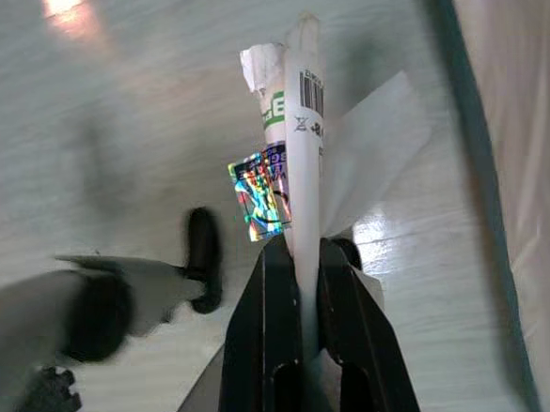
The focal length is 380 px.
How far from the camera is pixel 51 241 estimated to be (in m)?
0.694

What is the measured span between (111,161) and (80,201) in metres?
0.096

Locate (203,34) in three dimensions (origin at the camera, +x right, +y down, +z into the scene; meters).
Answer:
(-0.119, -0.285, 0.621)

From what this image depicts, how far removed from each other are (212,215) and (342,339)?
577mm

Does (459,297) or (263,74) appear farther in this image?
(459,297)

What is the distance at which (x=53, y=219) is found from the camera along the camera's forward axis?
0.694 meters

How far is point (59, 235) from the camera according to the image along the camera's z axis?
69.1 centimetres

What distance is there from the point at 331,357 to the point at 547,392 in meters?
0.646

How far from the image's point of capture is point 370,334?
0.070 metres

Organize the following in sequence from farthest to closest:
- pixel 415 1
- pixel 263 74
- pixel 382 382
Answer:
pixel 415 1, pixel 263 74, pixel 382 382

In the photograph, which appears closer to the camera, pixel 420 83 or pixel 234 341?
pixel 234 341

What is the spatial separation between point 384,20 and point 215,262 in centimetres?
46.4

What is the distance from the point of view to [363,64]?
584mm

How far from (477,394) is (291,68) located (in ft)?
2.088

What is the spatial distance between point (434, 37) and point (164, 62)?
0.432 m

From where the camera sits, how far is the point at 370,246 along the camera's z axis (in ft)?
1.958

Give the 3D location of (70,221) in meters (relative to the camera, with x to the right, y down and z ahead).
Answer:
(-0.374, 0.029, 0.686)

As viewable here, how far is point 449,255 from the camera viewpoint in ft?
1.883

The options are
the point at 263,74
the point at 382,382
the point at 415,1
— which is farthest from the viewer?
the point at 415,1

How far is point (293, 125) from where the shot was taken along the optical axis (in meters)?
0.088

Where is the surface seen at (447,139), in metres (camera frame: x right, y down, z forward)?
(0.255, -0.099, 0.568)

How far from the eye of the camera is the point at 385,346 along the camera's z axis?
0.229 ft

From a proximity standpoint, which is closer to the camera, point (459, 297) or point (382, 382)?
point (382, 382)
